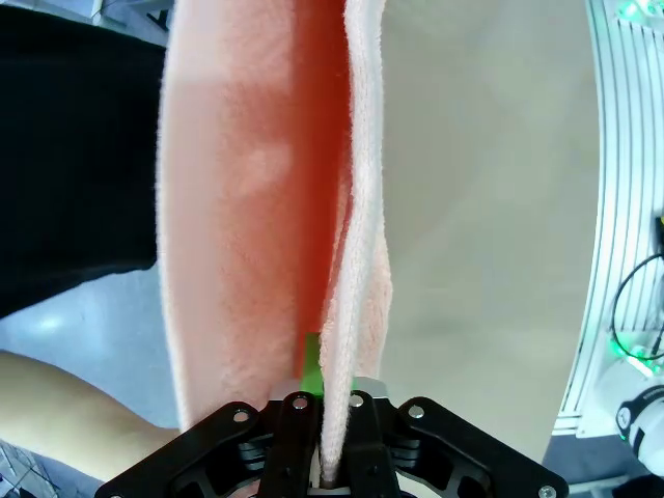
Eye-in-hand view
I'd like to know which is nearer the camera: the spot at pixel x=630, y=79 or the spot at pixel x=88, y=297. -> The spot at pixel x=630, y=79.
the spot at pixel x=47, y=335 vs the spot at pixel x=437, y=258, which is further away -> The spot at pixel x=47, y=335.
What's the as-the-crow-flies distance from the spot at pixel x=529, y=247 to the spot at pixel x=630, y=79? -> 16.6 in.
